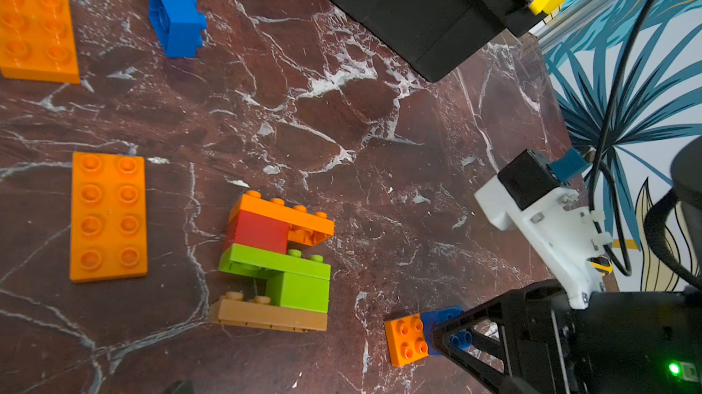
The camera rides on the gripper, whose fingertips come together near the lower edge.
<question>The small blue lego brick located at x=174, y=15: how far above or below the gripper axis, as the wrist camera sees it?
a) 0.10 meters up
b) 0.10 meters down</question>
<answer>a</answer>
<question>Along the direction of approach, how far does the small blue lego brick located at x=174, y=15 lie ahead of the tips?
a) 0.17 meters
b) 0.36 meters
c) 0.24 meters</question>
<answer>a</answer>
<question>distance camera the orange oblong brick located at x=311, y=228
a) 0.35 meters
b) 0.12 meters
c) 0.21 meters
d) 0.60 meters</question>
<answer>c</answer>
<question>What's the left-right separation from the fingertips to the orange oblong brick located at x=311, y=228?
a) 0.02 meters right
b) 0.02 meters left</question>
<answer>b</answer>
